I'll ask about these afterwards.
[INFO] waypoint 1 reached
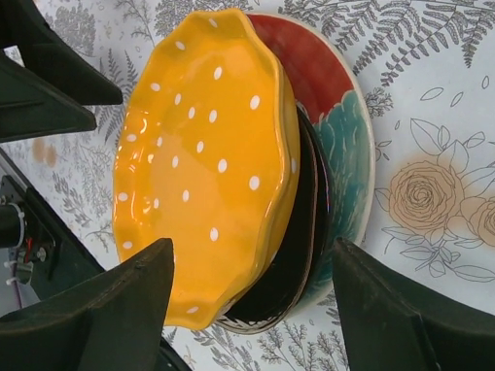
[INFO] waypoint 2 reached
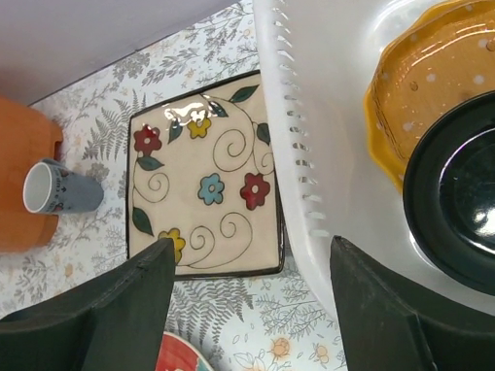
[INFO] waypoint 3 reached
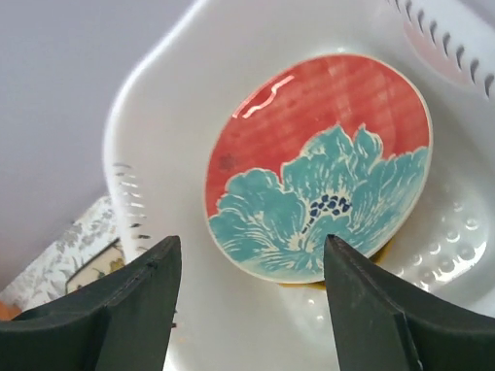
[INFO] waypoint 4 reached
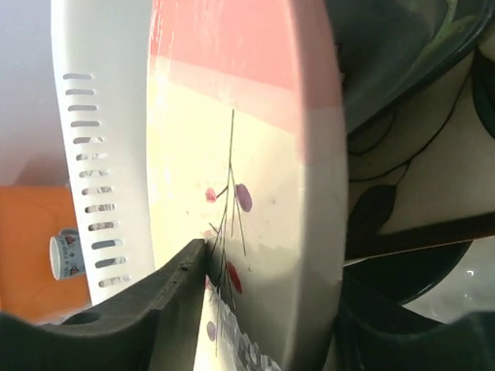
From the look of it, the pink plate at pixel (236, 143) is 0.108 m from the camera.
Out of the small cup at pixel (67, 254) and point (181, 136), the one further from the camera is the small cup at pixel (67, 254).
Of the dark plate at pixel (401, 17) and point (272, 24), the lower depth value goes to point (272, 24).
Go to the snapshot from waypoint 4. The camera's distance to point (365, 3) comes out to 0.143 m.
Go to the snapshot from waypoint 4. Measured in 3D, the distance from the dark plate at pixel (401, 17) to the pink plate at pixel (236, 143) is 0.076 m.
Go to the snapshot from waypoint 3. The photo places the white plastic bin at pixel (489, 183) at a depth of 0.297 m.
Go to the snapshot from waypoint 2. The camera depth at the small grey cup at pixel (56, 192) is 0.503 m.
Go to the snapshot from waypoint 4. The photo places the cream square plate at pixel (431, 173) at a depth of 0.128 m.
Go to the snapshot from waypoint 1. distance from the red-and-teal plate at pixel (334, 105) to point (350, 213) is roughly 0.065 m
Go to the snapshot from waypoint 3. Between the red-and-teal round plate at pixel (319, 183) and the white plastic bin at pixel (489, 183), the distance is 0.135 m.
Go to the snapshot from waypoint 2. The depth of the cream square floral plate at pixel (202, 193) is 0.425 m.
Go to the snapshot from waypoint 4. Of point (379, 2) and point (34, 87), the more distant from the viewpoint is point (34, 87).
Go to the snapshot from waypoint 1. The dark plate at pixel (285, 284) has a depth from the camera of 0.201 m.
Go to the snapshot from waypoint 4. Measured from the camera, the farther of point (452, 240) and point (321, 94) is point (452, 240).
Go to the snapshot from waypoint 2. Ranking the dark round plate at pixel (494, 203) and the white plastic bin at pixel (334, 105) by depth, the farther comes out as the white plastic bin.
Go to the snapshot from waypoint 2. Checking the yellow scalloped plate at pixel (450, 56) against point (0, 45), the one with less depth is the yellow scalloped plate at pixel (450, 56).
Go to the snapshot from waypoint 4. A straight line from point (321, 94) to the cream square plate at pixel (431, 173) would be 0.074 m long.
